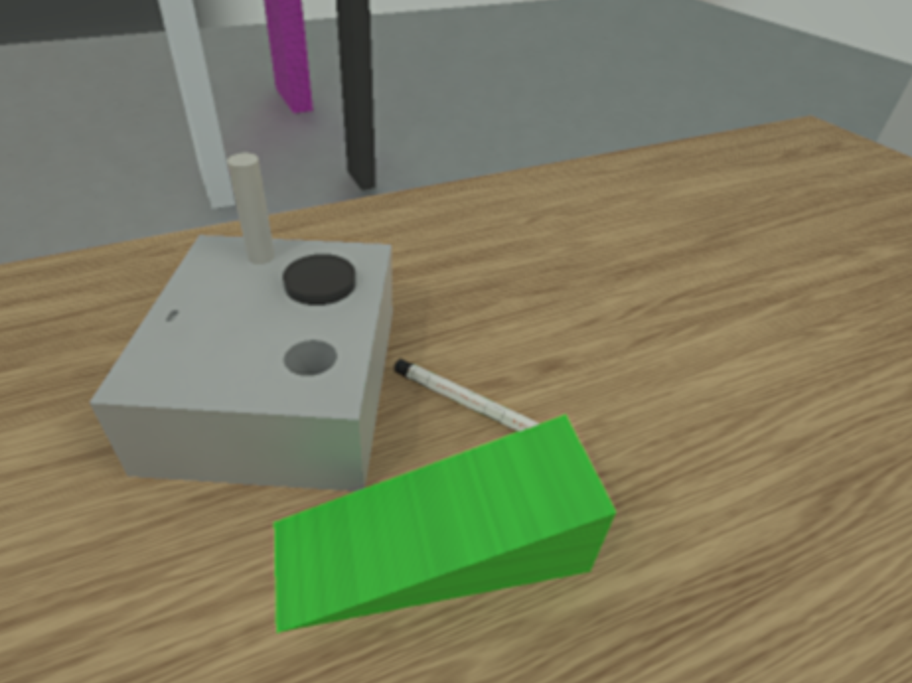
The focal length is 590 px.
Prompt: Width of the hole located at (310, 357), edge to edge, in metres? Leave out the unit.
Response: 0.029

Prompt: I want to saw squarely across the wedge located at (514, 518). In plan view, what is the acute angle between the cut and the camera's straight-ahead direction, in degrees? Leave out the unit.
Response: 14

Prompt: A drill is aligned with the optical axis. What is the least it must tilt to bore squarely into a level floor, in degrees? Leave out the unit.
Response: 49

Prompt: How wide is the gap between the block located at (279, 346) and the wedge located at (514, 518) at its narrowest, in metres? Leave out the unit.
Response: 0.010

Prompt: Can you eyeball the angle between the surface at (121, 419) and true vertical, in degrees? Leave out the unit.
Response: 0

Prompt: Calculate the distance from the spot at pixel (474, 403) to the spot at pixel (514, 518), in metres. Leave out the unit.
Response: 0.106

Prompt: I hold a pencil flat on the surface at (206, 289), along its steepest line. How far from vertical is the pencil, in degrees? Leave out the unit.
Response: 90

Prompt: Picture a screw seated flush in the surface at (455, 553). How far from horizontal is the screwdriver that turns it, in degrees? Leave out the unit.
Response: 71

